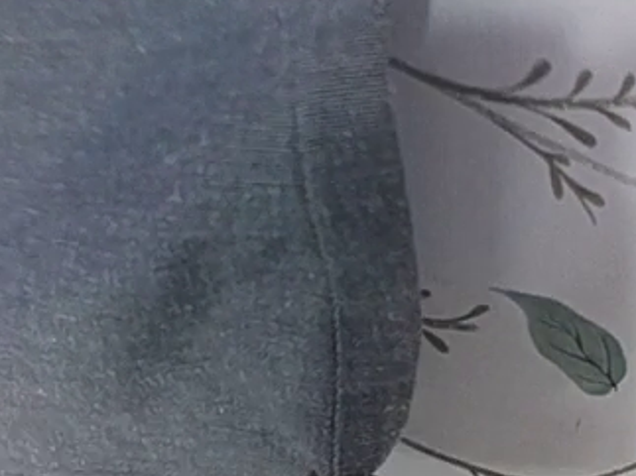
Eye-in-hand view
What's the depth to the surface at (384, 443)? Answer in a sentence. The estimated depth of the surface at (384, 443) from the camera is 11.3 cm.
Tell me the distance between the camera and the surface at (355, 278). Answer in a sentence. Along the camera's viewing axis, the surface at (355, 278) is 10.4 cm out.
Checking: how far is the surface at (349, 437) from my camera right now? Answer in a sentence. The distance from the camera to the surface at (349, 437) is 11.3 cm.
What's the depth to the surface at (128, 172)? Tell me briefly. The scene depth at the surface at (128, 172) is 10.3 cm.
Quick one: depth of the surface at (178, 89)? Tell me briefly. The surface at (178, 89) sits 9.8 cm from the camera.
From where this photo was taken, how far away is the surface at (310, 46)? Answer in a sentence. The camera sees the surface at (310, 46) at a depth of 9.4 cm.
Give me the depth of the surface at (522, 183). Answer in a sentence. The surface at (522, 183) has a depth from the camera of 9.7 cm.
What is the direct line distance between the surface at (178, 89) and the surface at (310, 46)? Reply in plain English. Straight-line distance, the surface at (178, 89) to the surface at (310, 46): 2.1 cm.
